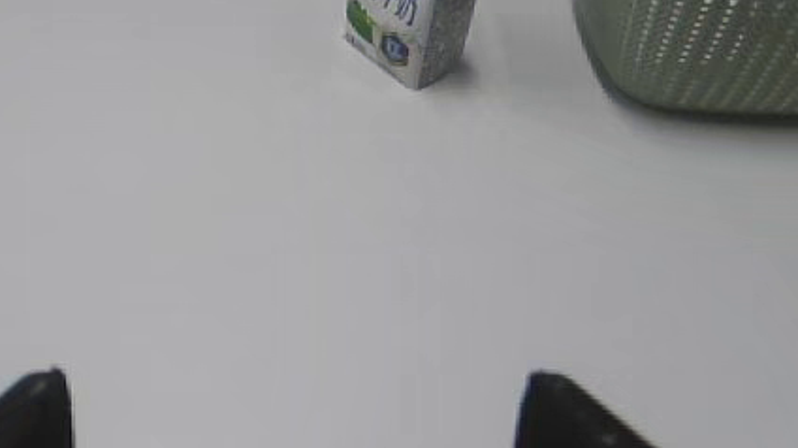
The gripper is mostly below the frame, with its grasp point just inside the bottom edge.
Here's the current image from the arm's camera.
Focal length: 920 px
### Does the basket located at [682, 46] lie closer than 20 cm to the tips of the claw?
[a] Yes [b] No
b

